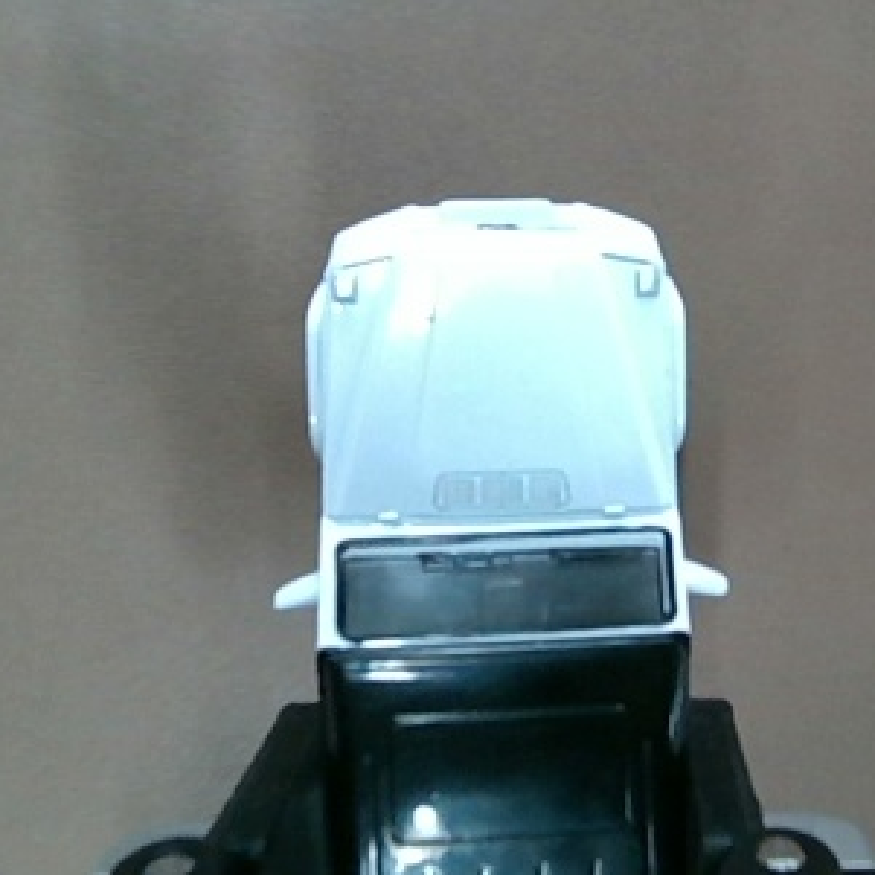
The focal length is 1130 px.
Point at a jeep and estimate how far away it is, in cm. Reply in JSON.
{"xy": [492, 411], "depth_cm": 13.6}
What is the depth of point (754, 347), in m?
0.186
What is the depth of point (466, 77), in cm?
17.6
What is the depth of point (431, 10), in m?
0.175
